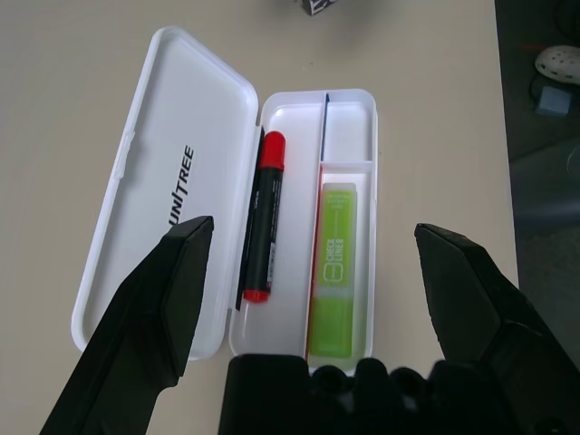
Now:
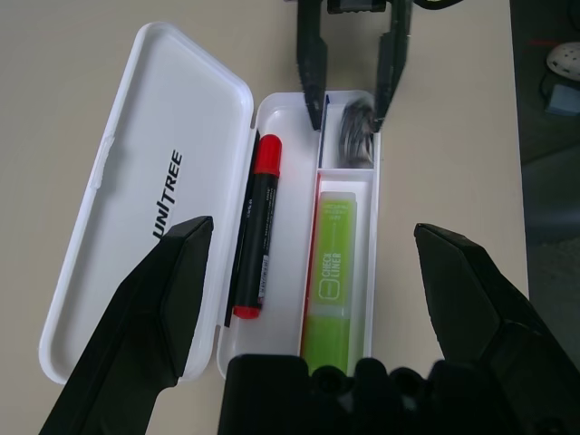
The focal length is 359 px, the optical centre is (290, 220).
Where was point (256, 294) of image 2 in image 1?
[264, 279]
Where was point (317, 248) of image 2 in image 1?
[321, 235]
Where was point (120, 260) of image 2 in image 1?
[140, 245]
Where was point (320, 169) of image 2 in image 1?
[322, 162]
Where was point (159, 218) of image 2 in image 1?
[173, 208]
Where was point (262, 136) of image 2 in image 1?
[267, 133]
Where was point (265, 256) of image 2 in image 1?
[272, 244]
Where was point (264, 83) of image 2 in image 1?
[268, 84]
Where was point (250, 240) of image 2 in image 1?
[258, 229]
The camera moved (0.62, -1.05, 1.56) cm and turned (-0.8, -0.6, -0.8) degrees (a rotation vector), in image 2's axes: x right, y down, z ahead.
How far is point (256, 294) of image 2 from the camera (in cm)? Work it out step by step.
In image 1: (264, 279)
Lens distortion: small
Without the rotation = (264, 279) rotated by (0.8, 0.6, 0.8) degrees = (267, 273)
Parallax in y = 273 - 294 = -21 px
Pixels from centre = 273 - 220 = 53 px
Depth = (focal length * move down - pixels from centre * move ahead) / parallax = (359 * (-1.05) - 53 * 1.56) / (-21) = (-376.95 - 82.68) / (-21) = -459.63 / (-21) = 21.9 cm
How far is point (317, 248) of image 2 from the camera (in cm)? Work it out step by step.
In image 1: (321, 235)
Lens distortion: small
Without the rotation = (321, 235) rotated by (0.8, 0.6, 0.8) degrees = (325, 230)
Parallax in y = 230 - 248 = -18 px
Pixels from centre = 230 - 220 = 10 px
Depth = (focal length * move down - pixels from centre * move ahead) / parallax = (359 * (-1.05) - 10 * 1.56) / (-18) = (-376.95 - 15.6) / (-18) = -392.55 / (-18) = 21.8 cm
